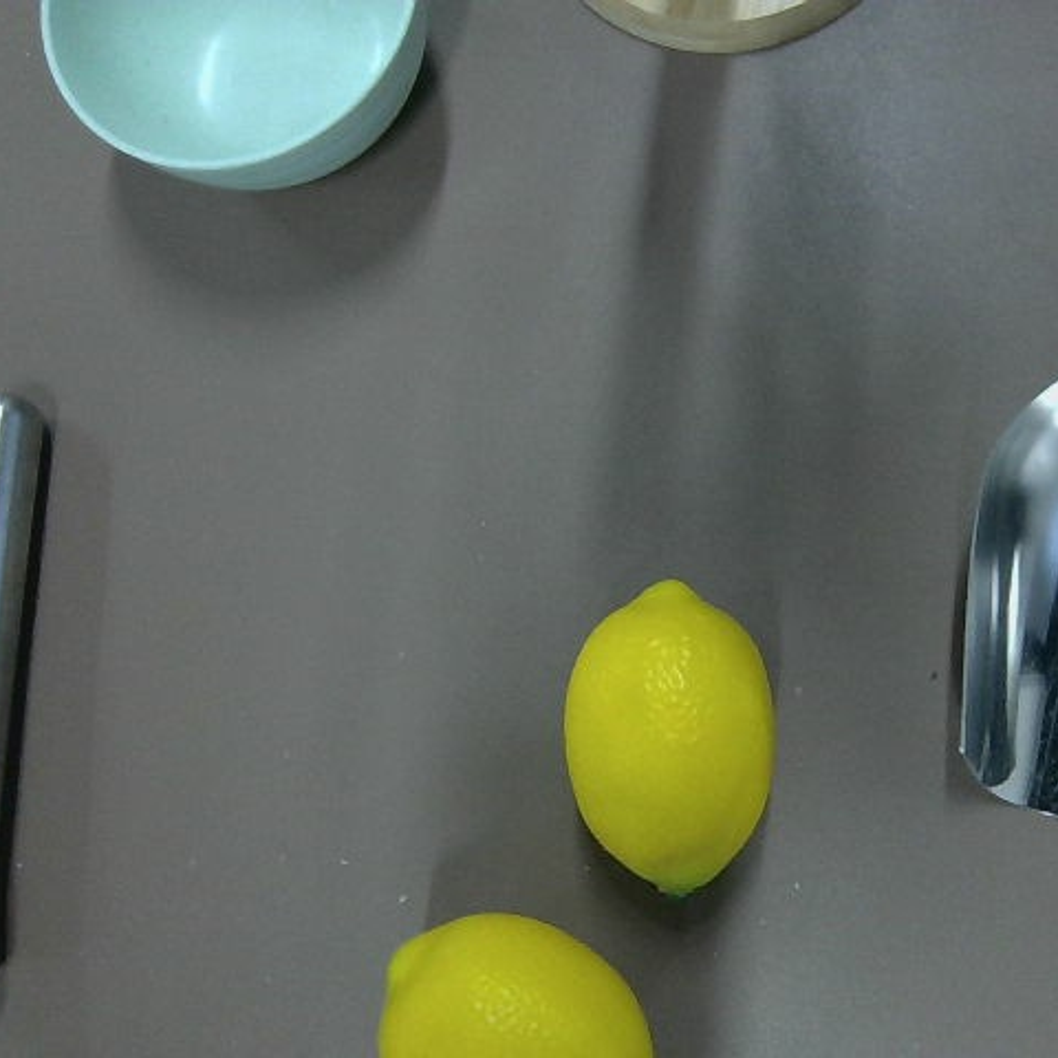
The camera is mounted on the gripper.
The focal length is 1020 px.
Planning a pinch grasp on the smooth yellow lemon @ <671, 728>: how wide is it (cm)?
7.0 centimetres

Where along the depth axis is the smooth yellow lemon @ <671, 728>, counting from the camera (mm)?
286 millimetres

